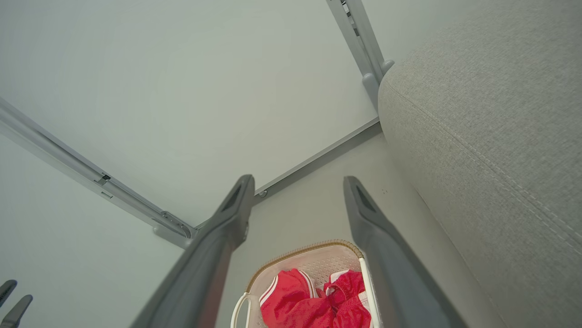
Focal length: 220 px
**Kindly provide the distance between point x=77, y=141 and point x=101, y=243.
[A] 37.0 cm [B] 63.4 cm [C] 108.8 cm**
A

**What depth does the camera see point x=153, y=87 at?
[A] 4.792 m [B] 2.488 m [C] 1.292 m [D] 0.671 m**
D

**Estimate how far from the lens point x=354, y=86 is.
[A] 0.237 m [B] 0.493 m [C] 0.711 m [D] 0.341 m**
C

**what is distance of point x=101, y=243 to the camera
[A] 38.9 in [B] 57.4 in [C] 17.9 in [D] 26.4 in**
D

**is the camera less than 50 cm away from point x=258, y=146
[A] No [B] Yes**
A

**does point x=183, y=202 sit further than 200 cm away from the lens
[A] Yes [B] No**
B

